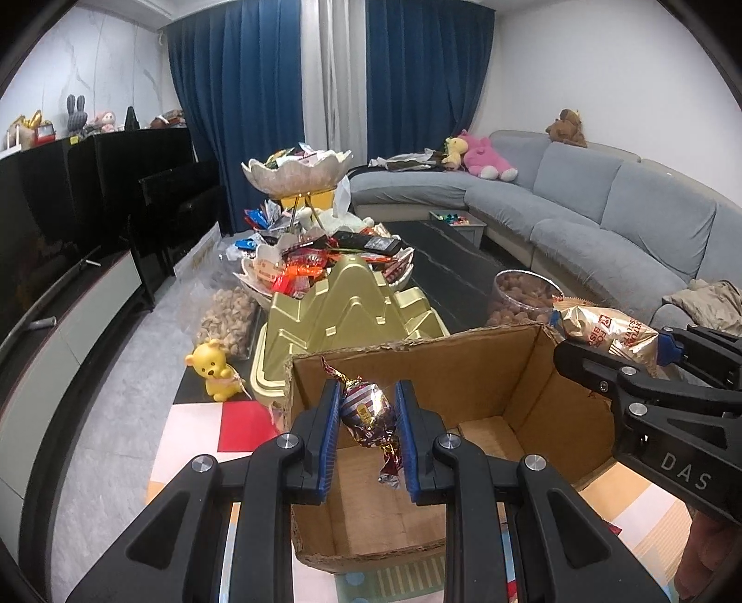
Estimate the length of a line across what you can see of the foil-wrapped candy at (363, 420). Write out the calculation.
Physical span: about 2.0 cm
Opposite edges: (348, 430), (390, 404)
Span in pixels = sqrt((390 - 348)^2 + (430 - 404)^2) = 49 px
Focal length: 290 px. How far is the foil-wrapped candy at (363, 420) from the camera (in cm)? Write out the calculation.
Depth = focal length * physical span / span in pixels = 290 * 2.0 / 49 = 11.8 cm
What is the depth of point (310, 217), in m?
0.748
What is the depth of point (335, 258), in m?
0.436
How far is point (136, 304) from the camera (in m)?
1.255
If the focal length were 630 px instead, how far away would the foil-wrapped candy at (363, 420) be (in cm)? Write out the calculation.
Depth = focal length * physical span / span in pixels = 630 * 2.0 / 49 = 25.7 cm
